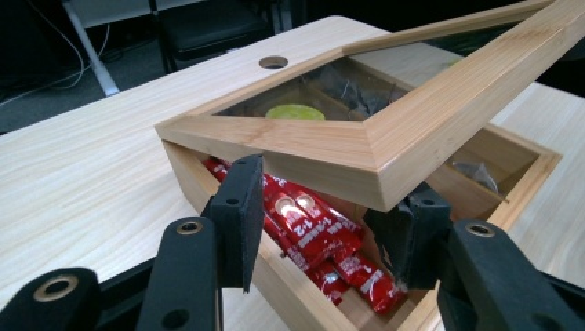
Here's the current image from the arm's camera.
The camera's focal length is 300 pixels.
Q: Tell me the distance between the camera and the surface at x=47, y=76. In cm, please. Number only.
A: 163.4
Q: Tell me the distance between the camera and the surface at x=240, y=79. In cm, please. Number only.
A: 46.5
Q: Tell me the distance between the camera and the surface at x=468, y=191. In cm, please. Number only.
A: 21.6
Q: Tell me the distance between the camera and the surface at x=407, y=286. In cm, please. Number only.
A: 7.9
